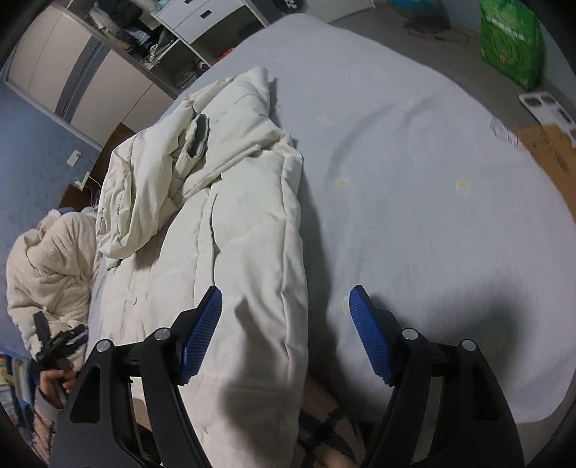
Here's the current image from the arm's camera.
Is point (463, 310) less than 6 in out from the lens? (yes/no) yes
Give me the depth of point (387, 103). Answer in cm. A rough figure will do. roughly 18 cm
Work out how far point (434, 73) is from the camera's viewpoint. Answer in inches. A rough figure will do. roughly 6 in
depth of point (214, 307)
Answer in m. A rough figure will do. roughly 0.10 m
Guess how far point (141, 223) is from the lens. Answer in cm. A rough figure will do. roughly 27 cm
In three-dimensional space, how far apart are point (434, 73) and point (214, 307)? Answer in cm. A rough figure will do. roughly 30 cm
